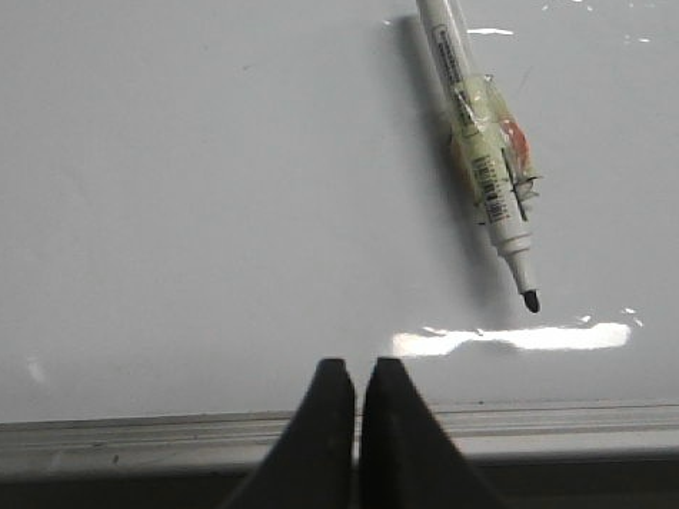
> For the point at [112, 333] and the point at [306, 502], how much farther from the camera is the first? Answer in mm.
188
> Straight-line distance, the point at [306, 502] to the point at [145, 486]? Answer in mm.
202
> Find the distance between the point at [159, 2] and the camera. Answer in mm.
284
